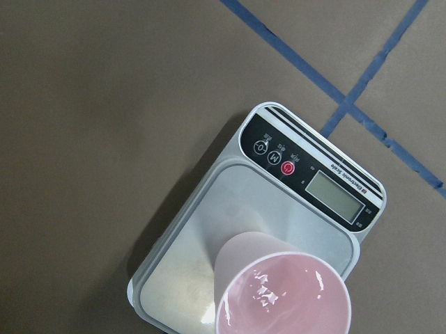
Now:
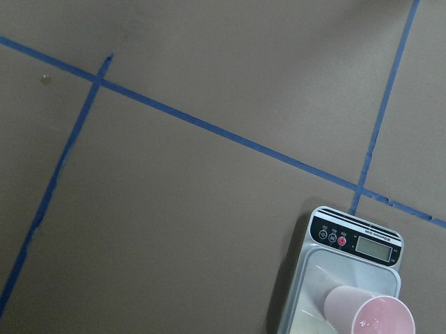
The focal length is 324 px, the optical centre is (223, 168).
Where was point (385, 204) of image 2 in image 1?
[378, 141]
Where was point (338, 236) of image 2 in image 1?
[284, 158]
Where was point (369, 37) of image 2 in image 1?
out of view
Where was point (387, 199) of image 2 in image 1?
[384, 134]
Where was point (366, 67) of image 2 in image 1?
out of view
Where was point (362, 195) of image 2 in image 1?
[348, 115]
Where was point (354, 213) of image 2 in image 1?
[326, 136]
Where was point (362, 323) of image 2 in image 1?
[260, 295]
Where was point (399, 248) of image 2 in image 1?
[376, 210]
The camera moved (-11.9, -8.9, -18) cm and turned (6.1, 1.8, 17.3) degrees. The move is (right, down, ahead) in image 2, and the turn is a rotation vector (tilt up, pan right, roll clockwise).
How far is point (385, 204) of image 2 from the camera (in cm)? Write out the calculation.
Match in image 1: (378, 141)
Lens distortion: small
Corrected for the turn = (378, 141) rotated by (-6.1, -1.8, -17.3) degrees = (355, 133)
Shift in y = 133 - 204 = -71 px
Pixels from centre = 133 - 168 = -35 px
Depth = (focal length * move down - pixels from centre * move ahead) / shift = (324 * (-8.9) - (-35) * (-18)) / (-71) = (-2883.6 - 630) / (-71) = -3513.6 / (-71) = 49.5 cm
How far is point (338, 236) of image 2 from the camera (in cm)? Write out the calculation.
Match in image 1: (284, 158)
Lens distortion: small
Corrected for the turn = (284, 158) rotated by (-6.1, -1.8, -17.3) degrees = (273, 176)
Shift in x = 273 - 338 = -65 px
Pixels from centre = 273 - 223 = 50 px
Depth = (focal length * move right - pixels from centre * move ahead) / shift = (324 * (-11.9) - 50 * (-18)) / (-65) = (-3855.6 - (-900)) / (-65) = -2955.6 / (-65) = 45.5 cm
